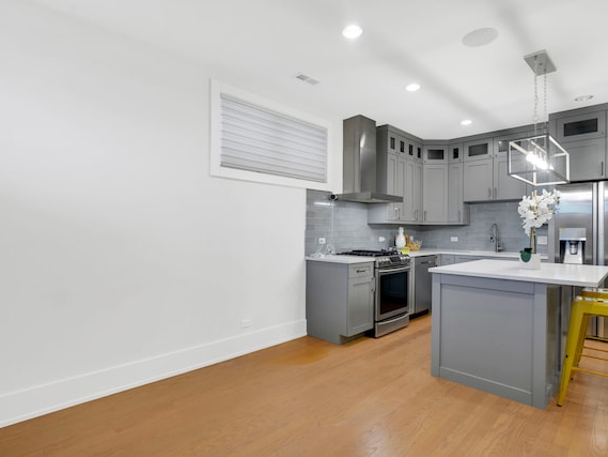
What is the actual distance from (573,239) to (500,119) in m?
1.77

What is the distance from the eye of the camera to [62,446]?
195 cm

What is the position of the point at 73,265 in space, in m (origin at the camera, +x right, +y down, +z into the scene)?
(-1.65, 0.27, 2.43)

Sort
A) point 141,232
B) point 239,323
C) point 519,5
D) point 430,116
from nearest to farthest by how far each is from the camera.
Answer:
point 519,5 → point 141,232 → point 239,323 → point 430,116

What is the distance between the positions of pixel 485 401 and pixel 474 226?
12.1ft

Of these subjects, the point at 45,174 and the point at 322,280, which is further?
the point at 322,280

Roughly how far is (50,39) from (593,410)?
452 centimetres

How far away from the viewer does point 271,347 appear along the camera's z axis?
12.0 ft

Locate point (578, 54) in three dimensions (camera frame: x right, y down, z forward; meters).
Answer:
(2.30, -1.46, 2.83)

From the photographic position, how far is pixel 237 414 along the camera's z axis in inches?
90.1

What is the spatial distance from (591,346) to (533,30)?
10.8 feet

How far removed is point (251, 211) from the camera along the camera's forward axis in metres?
3.54

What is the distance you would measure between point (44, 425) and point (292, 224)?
267 cm

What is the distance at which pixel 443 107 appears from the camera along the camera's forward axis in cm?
409

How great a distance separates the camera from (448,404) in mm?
2417

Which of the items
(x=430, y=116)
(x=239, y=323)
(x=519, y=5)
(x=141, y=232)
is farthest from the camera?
(x=430, y=116)

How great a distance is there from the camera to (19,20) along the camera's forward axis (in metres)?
2.23

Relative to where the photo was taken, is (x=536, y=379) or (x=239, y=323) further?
(x=239, y=323)

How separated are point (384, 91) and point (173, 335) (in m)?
3.20

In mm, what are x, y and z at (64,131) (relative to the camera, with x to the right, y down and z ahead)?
(-1686, -684, 2389)

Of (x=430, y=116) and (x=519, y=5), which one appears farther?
(x=430, y=116)

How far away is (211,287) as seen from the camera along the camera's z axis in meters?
3.21

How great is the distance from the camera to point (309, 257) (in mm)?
4082
